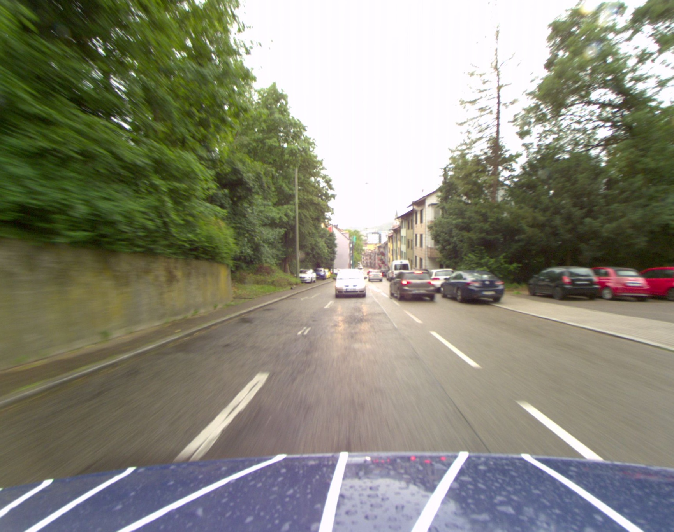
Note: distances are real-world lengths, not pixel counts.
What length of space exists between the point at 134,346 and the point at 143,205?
337cm

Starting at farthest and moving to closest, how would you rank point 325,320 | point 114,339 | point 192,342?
point 325,320 > point 192,342 > point 114,339

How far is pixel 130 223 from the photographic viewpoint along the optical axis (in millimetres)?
7696

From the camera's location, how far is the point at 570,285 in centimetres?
1475

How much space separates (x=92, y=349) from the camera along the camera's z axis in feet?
24.2

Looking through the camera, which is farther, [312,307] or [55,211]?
[312,307]

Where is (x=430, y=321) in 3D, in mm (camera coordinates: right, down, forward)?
(2878, 1724, 10797)

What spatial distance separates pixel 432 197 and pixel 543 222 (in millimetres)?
18250

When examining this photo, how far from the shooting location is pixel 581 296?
15.3 meters

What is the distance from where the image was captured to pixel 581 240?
19.7 metres

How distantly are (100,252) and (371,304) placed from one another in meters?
10.5

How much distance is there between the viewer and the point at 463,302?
15725 millimetres

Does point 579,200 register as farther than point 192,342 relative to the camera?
Yes

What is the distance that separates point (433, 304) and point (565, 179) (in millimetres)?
11134

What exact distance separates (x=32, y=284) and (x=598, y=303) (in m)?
17.8

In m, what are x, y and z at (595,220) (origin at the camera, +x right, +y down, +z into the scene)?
(12.99, -2.24, 17.50)

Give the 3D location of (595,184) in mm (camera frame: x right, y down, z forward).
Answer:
(13436, -4181, 18187)

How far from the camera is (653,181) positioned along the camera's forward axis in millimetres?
21713

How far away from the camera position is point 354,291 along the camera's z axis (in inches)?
772

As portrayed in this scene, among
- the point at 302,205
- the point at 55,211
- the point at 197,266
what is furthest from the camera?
the point at 302,205

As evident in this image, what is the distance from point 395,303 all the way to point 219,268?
7.82m

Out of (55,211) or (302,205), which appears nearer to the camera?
(55,211)

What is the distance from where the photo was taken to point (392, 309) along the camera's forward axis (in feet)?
45.5
